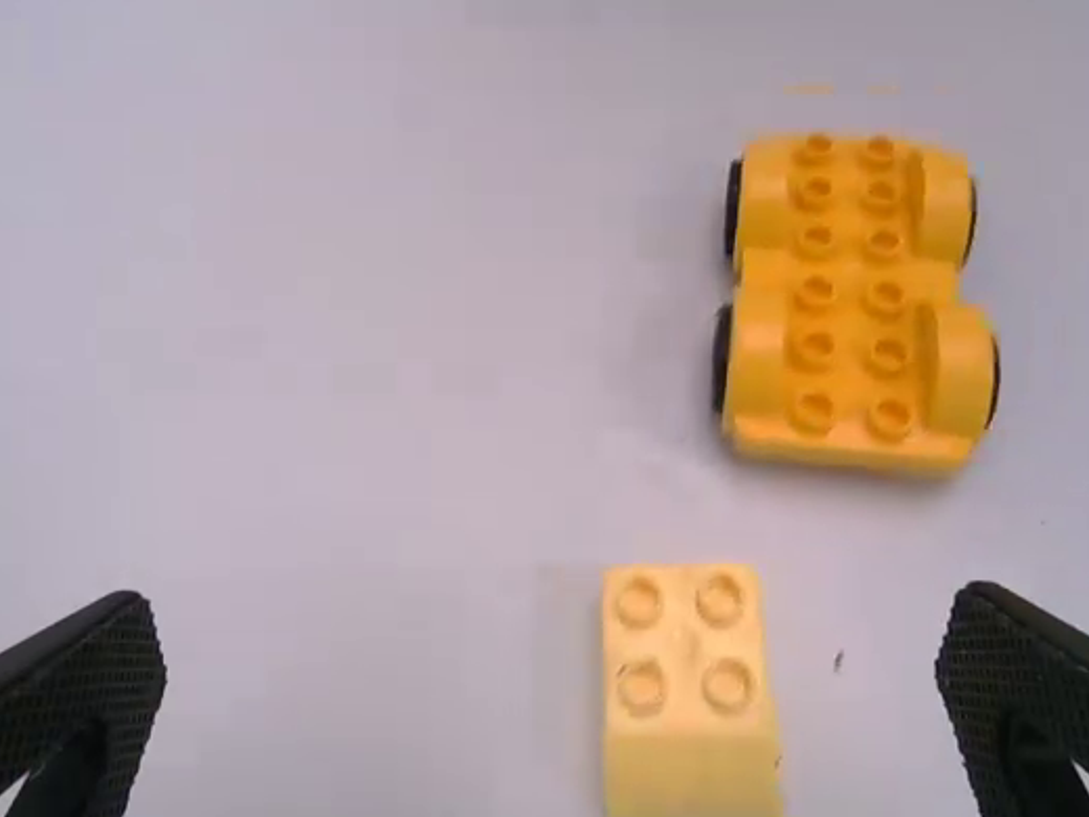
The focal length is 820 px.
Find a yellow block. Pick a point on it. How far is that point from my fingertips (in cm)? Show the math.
Where the fingertips would meet: pixel (554, 633), depth ≈ 9.5 cm
Yellow block: pixel (692, 757), depth ≈ 15.0 cm
Forward = object depth - fingertip depth = 15.0 - 9.5 = 5.5 cm
Right of the fingertips ≈ 2.6 cm
Down from the fingertips ≈ 4.3 cm
Total distance = √(forward² + right² + down²) = √(5.5² + 2.6² + 4.3²) = 7.4 cm
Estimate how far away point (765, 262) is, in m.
0.205
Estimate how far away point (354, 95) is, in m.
0.288
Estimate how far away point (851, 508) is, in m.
0.190
